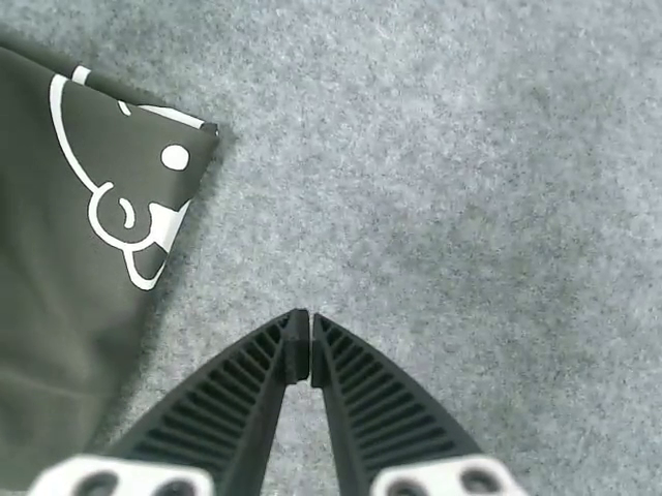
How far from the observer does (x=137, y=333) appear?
0.648 feet

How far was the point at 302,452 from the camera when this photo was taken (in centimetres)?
20.7

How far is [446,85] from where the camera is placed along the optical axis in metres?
0.21

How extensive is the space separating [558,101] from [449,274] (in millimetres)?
96

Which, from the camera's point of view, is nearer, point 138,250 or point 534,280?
point 138,250

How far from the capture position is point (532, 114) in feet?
0.72

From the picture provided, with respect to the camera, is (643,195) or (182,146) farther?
(643,195)

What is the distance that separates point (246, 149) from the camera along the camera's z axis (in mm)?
202

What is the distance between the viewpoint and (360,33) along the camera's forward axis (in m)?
0.21

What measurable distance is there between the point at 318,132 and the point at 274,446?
0.14 metres

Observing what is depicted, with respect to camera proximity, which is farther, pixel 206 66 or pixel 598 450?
pixel 598 450

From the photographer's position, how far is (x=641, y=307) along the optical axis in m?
0.23

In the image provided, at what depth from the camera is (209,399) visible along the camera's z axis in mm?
94

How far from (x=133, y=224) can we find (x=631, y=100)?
236 millimetres

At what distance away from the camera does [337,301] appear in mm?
208

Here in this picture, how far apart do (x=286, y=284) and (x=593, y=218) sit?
0.15 meters

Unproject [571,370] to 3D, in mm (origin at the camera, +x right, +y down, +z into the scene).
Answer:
(109, 58, 222)

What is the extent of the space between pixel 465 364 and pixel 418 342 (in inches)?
0.98

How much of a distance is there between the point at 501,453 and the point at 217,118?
198 mm

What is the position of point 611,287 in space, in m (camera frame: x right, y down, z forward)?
(0.129, 0.019, 0.223)

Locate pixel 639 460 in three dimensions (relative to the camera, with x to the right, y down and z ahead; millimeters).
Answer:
(146, 104, 229)
